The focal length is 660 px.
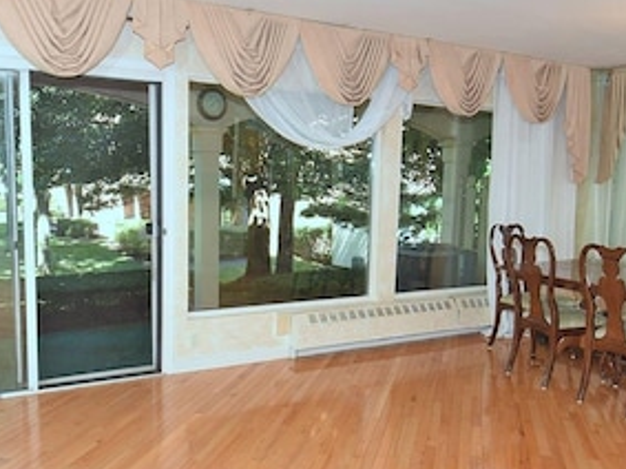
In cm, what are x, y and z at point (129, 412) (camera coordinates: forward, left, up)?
(381, 108, -105)

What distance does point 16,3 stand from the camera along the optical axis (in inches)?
142

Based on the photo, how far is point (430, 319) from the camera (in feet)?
18.6

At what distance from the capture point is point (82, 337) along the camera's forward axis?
457 cm

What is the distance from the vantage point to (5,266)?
401cm

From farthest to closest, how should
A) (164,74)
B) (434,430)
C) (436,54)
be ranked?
(436,54)
(164,74)
(434,430)

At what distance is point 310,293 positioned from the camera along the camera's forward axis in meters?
5.29

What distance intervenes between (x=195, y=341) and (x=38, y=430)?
134cm

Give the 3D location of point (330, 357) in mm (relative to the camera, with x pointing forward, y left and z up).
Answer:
(5115, -138, -970)

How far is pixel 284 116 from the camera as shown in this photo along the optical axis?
15.9 ft

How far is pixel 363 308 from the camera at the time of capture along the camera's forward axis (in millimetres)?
5349

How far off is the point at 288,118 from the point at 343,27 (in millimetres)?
763

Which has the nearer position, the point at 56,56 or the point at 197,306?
the point at 56,56

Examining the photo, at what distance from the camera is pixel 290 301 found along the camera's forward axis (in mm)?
5153

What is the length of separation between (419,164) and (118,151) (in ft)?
8.53

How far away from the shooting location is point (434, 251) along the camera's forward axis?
5.92 m

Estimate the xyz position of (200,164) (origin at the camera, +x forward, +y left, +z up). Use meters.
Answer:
(4.70, 0.80, 0.49)

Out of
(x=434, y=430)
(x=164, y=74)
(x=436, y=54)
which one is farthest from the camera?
(x=436, y=54)

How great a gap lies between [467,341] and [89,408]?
3.21m

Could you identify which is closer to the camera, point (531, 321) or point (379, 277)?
point (531, 321)

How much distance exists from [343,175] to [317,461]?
2.72 metres

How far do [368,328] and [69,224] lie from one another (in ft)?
8.00

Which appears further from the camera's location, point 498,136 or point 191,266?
point 498,136
